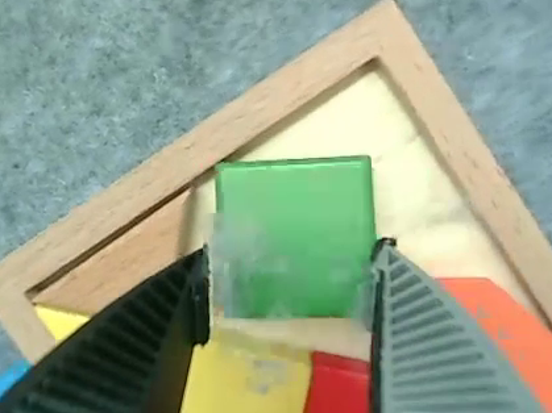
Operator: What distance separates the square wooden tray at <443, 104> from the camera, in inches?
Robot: Depth: 5.2 inches.
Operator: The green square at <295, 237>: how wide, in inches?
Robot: 1.4 inches or so.
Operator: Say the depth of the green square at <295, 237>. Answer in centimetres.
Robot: Roughly 12.3 centimetres from the viewpoint.
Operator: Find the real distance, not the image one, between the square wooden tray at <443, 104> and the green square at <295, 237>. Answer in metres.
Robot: About 0.045 metres, straight-line.
